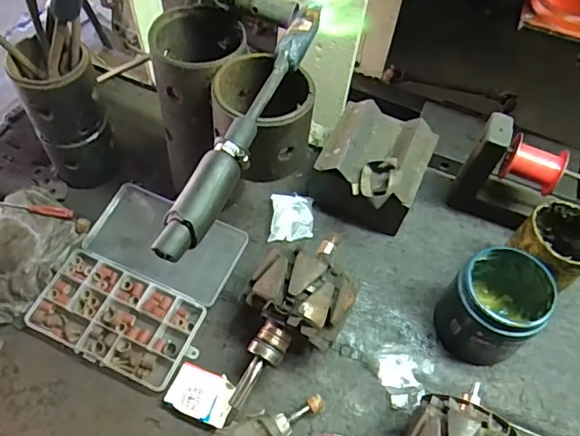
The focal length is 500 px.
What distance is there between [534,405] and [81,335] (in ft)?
1.569

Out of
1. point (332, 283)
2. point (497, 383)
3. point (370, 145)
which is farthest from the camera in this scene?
point (370, 145)

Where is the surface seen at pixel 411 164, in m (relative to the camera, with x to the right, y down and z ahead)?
(0.140, -0.062, 0.580)

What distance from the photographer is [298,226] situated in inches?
24.48

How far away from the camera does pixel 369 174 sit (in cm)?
57.7

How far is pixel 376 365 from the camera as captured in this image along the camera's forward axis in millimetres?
532

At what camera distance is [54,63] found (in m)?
0.502

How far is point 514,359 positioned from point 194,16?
49.1cm

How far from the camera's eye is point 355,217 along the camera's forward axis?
0.641 meters

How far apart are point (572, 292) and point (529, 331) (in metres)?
0.186

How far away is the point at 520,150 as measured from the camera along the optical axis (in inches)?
21.67

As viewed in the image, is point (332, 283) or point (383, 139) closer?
point (332, 283)

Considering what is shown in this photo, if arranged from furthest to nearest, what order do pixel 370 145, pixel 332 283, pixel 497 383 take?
pixel 370 145 → pixel 497 383 → pixel 332 283

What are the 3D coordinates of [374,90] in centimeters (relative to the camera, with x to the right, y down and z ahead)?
(20.1, -30.2, 119.6)

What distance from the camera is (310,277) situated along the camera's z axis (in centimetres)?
47.1

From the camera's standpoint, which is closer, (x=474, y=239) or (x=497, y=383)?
(x=497, y=383)

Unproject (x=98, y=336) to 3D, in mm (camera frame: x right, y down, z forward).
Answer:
(-202, 124, 531)

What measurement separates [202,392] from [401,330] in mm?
225

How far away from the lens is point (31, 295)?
0.553m

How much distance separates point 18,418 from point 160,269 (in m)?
0.201

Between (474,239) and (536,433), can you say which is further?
(474,239)

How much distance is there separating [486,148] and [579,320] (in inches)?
9.20

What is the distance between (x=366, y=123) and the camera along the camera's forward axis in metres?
0.611
